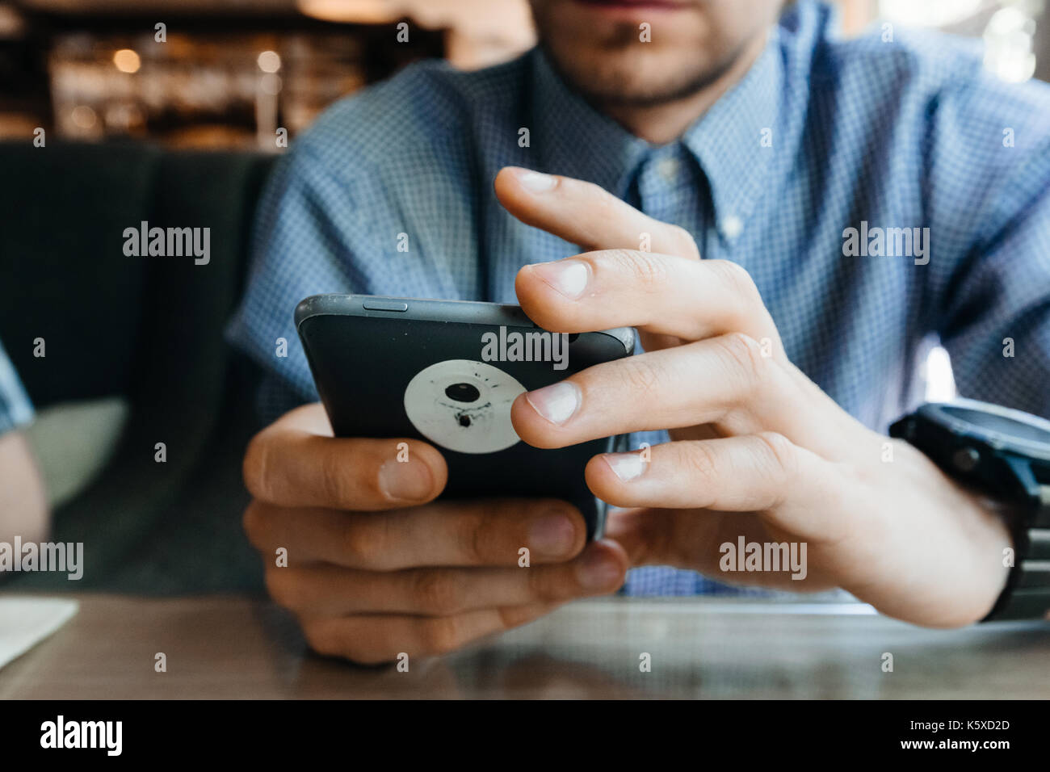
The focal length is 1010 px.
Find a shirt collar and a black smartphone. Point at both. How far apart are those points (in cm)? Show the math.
Shirt collar: pixel (704, 138), depth ≈ 38.3 cm
Black smartphone: pixel (455, 387), depth ≈ 22.4 cm
Offset across the image ≈ 12.6 cm
Depth offset = 38.3 − 22.4 = 15.9 cm
Straight-line distance = √(offset across the image² + depth offset²) = √(12.6² + 15.9²) = 20.3 cm
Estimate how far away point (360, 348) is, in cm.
21.7
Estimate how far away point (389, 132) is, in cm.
40.4
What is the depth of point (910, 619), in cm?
27.8
